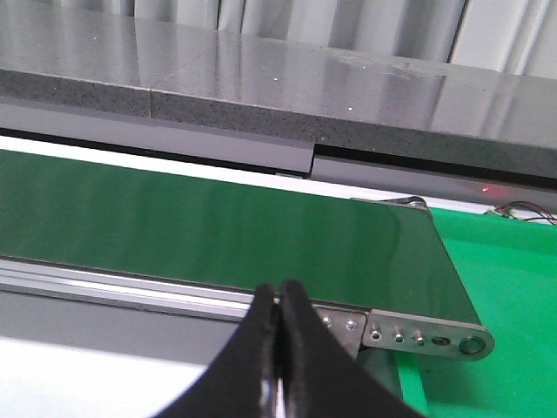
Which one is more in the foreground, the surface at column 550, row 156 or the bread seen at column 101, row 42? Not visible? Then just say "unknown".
unknown
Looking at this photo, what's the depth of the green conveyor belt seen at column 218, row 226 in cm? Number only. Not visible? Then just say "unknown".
33.9
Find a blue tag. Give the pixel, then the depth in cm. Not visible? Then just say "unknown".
unknown
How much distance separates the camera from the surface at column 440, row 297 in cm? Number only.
29.6
